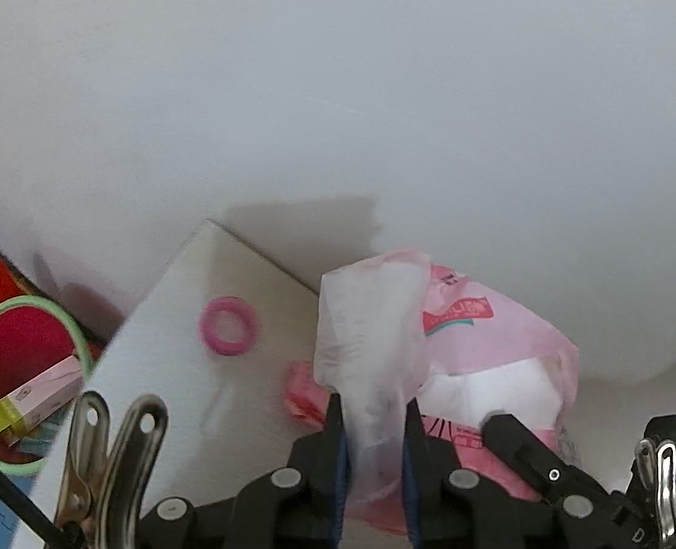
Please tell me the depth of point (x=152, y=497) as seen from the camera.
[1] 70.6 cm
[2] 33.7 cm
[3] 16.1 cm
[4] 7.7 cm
3
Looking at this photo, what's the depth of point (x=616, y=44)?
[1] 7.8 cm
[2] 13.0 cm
2
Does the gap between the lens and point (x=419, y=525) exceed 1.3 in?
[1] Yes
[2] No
1
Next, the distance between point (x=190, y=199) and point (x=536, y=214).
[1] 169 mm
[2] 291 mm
2
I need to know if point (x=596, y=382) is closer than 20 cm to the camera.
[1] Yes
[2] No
2
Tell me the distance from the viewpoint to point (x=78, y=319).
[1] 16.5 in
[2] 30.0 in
2
